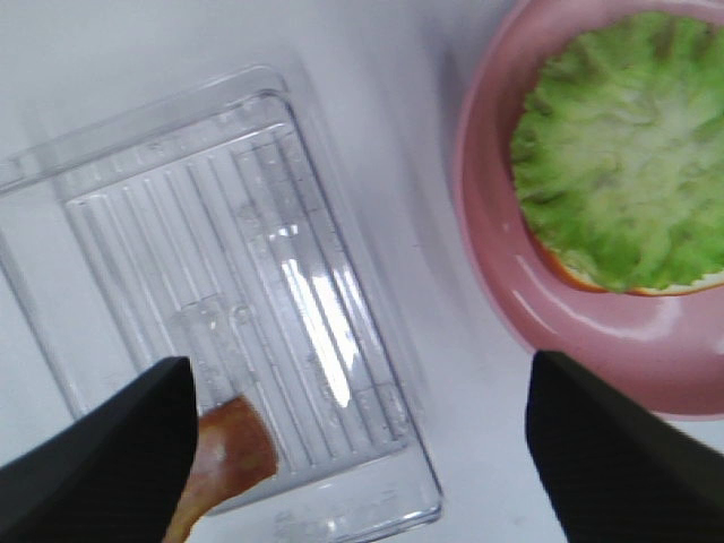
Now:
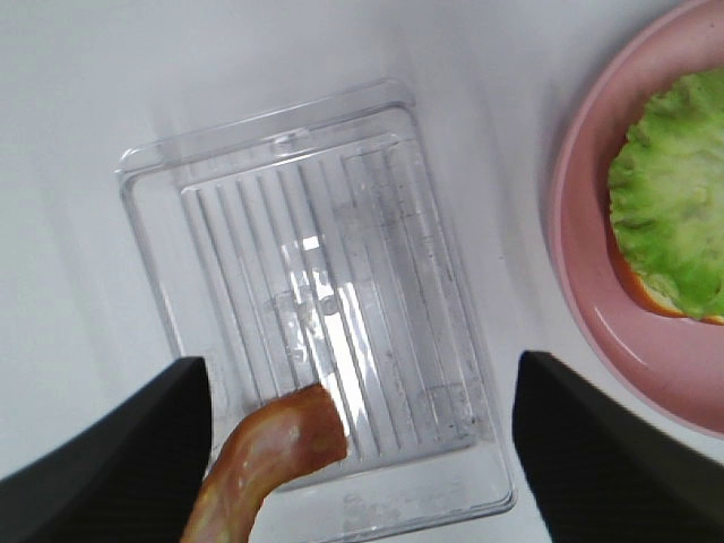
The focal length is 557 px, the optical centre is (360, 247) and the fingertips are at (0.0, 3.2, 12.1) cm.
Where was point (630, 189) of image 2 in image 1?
[534, 162]
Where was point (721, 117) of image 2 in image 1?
[622, 76]
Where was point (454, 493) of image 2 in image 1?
[385, 504]
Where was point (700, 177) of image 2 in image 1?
[607, 142]
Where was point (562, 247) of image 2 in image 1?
[469, 230]
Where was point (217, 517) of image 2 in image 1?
out of view
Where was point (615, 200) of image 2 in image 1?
[520, 176]
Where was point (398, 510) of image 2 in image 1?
[328, 527]
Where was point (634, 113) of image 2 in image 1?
[532, 79]
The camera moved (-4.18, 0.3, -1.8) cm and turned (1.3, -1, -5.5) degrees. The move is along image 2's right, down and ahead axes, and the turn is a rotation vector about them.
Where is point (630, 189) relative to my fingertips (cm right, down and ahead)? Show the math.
In image 1: (534, 162)
Lens distortion: small
With the camera's turn undone = (534, 162) rotated by (-1.3, 1, 5.5) degrees = (551, 192)
Shift in x = 551 - 630 = -79 px
Pixels from centre = 551 - 360 = 191 px
Depth = (focal length * move right - pixels from centre * move ahead) / shift = (557 * (-4.18) - 191 * (-1.8)) / (-79) = (-2328.26 - (-343.8)) / (-79) = -1984.46 / (-79) = 25.1 cm
Right of the camera = (x - centre x) * depth / focal length = (630 - 360) * 25.1 / 557 = 12.2 cm
Down from the camera = (y - centre y) * depth / focal length = (189 - 247) * 25.1 / 557 = -2.6 cm
Offset = (right, down, depth) - fingertips = (12.2, -2.6, 25.1) - (0.0, 3.2, 12.1) = (12.2, -5.8, 13.0) cm
Would the fingertips close on that exact spot? no
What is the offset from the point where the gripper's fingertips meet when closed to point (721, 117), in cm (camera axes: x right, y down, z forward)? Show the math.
In image 1: (622, 76)
Lens distortion: small
With the camera's turn undone = (622, 76) rotated by (-1.3, 1, 5.5) degrees = (647, 115)
Shift in x = 647 - 721 = -74 px
Pixels from centre = 647 - 360 = 287 px
Depth = (focal length * move right - pixels from centre * move ahead) / shift = (557 * (-4.18) - 287 * (-1.8)) / (-74) = (-2328.26 - (-516.6)) / (-74) = -1811.66 / (-74) = 24.5 cm
Right of the camera ~ 15.7 cm
Down from the camera ~ -5.7 cm
Offset = (right, down, depth) - fingertips = (15.7, -5.7, 24.5) - (0.0, 3.2, 12.1) = (15.7, -8.9, 12.4) cm
Would the fingertips close on that exact spot? no
